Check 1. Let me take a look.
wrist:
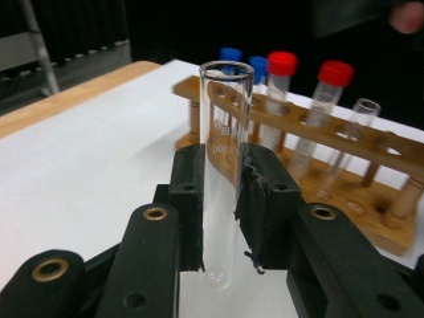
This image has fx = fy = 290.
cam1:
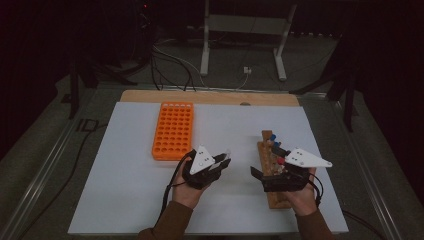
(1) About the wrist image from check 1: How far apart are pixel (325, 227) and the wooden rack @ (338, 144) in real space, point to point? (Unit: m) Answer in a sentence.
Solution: Taking depth into account, pixel (325, 227) and the wooden rack @ (338, 144) are 0.174 metres apart.
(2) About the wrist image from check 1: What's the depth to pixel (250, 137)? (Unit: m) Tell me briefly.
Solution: The scene depth at pixel (250, 137) is 0.330 metres.
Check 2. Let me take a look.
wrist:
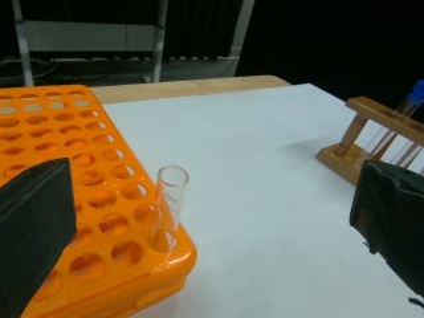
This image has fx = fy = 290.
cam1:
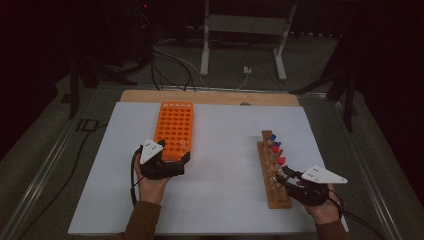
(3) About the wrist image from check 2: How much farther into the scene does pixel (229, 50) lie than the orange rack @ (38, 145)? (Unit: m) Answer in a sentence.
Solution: Relative to the orange rack @ (38, 145), pixel (229, 50) is further back by 2.384 metres.
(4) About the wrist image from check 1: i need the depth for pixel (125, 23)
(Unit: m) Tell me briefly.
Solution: The scene depth at pixel (125, 23) is 2.349 metres.
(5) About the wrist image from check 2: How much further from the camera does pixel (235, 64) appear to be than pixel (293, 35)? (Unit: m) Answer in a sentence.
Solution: From the viewpoint, pixel (235, 64) is farther than pixel (293, 35) by approximately 1.349 metres.
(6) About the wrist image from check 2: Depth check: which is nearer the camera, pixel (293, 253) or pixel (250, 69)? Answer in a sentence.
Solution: Out of pixel (293, 253) and pixel (250, 69), closest to the camera is pixel (293, 253).
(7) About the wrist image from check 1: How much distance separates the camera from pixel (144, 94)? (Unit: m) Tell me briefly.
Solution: Pixel (144, 94) sits 0.454 metres from the camera.
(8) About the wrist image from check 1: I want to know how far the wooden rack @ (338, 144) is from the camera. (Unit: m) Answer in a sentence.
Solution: The wooden rack @ (338, 144) lies at roughly 0.227 metres from the camera.
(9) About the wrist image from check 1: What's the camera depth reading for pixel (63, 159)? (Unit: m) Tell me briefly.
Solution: Pixel (63, 159) lies at roughly 0.322 metres from the camera.
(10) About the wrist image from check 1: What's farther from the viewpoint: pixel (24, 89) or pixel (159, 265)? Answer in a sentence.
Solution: Of pixel (24, 89) and pixel (159, 265), the one sitting further away is pixel (24, 89).
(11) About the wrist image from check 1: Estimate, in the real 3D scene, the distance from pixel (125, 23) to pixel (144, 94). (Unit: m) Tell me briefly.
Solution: The straight-line distance between pixel (125, 23) and pixel (144, 94) is 2.243 metres.
